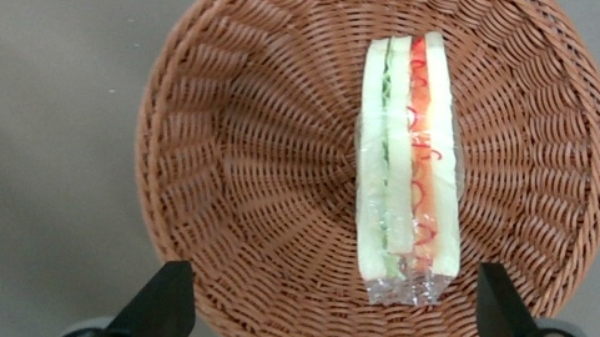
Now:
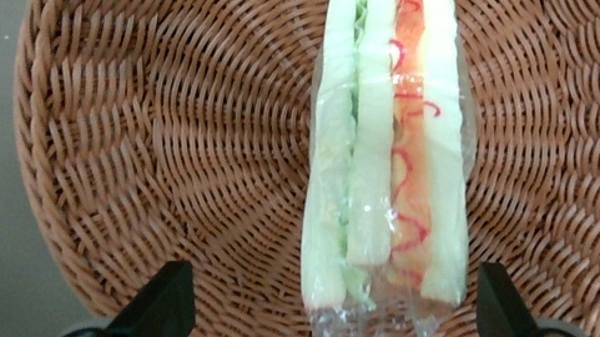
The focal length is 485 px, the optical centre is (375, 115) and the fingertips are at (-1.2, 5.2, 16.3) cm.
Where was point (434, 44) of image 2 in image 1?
[437, 110]
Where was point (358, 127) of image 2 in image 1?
[389, 167]
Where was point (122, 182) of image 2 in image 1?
[203, 201]
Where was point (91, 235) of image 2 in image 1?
[185, 239]
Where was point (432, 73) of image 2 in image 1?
[435, 130]
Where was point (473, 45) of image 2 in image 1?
[462, 102]
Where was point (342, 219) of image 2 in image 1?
[383, 225]
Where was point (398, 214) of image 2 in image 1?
[418, 222]
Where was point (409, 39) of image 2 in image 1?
[420, 107]
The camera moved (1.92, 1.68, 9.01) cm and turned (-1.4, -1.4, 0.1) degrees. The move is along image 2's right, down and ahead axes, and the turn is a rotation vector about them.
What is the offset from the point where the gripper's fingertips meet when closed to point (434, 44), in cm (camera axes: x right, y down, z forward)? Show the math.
Match in image 1: (437, 110)
Lens distortion: small
Corrected for the turn = (437, 110) rotated by (1.4, 1.4, -0.1) degrees = (449, 98)
Shift in y = 98 - 44 = 54 px
Pixels from centre = 98 - 115 = -17 px
Depth = (focal length * move down - pixels from centre * move ahead) / shift = (485 * 1.68 - (-17) * 9.01) / 54 = (814.8 - (-153.17)) / 54 = 967.97 / 54 = 17.9 cm
Right of the camera = (x - centre x) * depth / focal length = (434 - 375) * 17.9 / 485 = 2.2 cm
Down from the camera = (y - centre y) * depth / focal length = (44 - 115) * 17.9 / 485 = -2.6 cm
From the fingertips = (right, down, depth) - fingertips = (2.2, -2.6, 17.9) - (-1.2, 5.2, 16.3) = (3.4, -7.8, 1.6) cm
Between the fingers? no
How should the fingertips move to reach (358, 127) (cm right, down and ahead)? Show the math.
Match in image 1: (389, 167)
Lens distortion: small
Corrected for the turn = (389, 167) rotated by (1.4, 1.4, -0.1) degrees = (401, 155)
Shift in x = 401 - 358 = 43 px
Pixels from centre = 401 - 375 = 26 px
Depth = (focal length * move right - pixels from centre * move ahead) / shift = (485 * 1.92 - 26 * 9.01) / 43 = (931.2 - 234.26) / 43 = 696.94 / 43 = 16.2 cm
Right of the camera = (x - centre x) * depth / focal length = (358 - 375) * 16.2 / 485 = -0.6 cm
Down from the camera = (y - centre y) * depth / focal length = (127 - 115) * 16.2 / 485 = 0.4 cm
From the fingertips = (right, down, depth) - fingertips = (-0.6, 0.4, 16.2) - (-1.2, 5.2, 16.3) = (0.6, -4.8, -0.1) cm
Between the fingers? no
